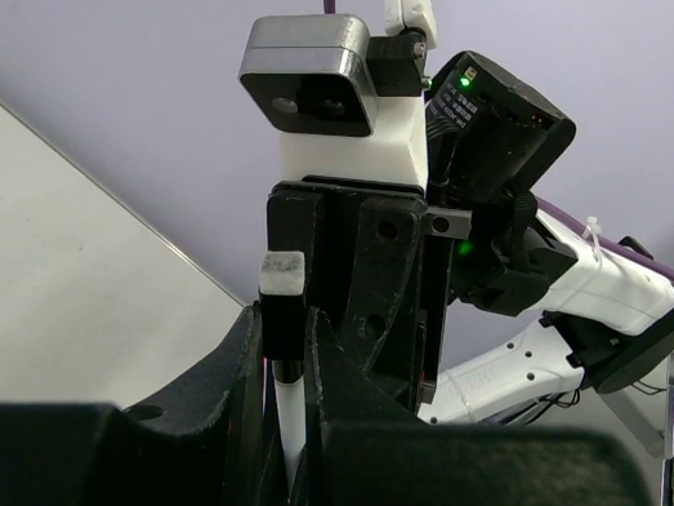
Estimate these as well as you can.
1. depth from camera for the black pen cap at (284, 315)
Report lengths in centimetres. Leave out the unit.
13.6
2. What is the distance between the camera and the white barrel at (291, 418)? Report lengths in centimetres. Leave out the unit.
16.1
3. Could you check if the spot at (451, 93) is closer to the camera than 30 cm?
Yes.
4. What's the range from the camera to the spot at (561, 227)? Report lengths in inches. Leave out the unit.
14.4
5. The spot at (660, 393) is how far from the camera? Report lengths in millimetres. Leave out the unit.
740
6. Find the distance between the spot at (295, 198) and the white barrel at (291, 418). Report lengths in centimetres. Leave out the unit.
7.7
